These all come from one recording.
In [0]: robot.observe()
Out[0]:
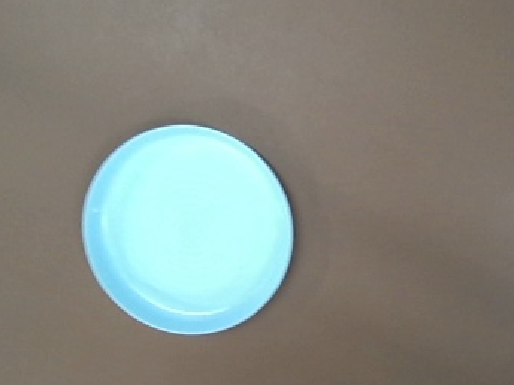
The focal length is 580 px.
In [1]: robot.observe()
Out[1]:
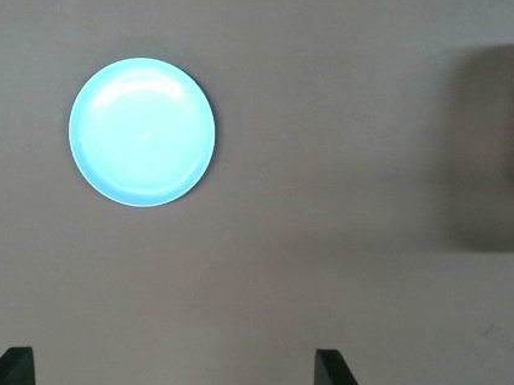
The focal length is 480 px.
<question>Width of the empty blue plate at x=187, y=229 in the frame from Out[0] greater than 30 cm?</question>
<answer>No</answer>
